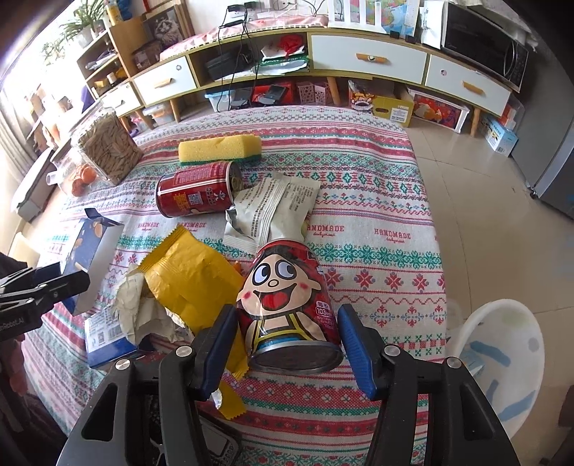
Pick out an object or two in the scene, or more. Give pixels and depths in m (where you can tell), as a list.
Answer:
- flat blue carton [108, 341]: 0.149 m
- white bin [502, 362]
- grey foil packet [273, 208]: 0.192 m
- TV cabinet [359, 61]
- yellow wrapper [190, 272]: 0.144 m
- yellow sponge [219, 149]: 0.206 m

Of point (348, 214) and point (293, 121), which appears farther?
point (293, 121)

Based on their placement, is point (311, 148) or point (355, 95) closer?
point (311, 148)

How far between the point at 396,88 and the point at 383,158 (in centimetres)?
101.1

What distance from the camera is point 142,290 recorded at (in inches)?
5.49

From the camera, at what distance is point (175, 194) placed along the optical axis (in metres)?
0.193

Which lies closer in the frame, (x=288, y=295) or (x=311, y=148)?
(x=288, y=295)

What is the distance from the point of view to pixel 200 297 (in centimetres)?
14.1

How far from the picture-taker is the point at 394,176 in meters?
0.235

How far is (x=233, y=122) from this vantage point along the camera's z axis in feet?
1.014

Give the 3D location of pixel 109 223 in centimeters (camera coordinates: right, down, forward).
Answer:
(-16.4, -2.7, 15.3)

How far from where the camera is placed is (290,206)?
0.644 ft

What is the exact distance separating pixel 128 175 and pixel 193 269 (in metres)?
0.290

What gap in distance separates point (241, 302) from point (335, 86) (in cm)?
102.7

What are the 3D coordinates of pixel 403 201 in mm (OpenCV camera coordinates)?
(127, -56, 216)

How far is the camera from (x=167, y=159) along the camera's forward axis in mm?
289

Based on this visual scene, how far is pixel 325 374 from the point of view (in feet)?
0.483
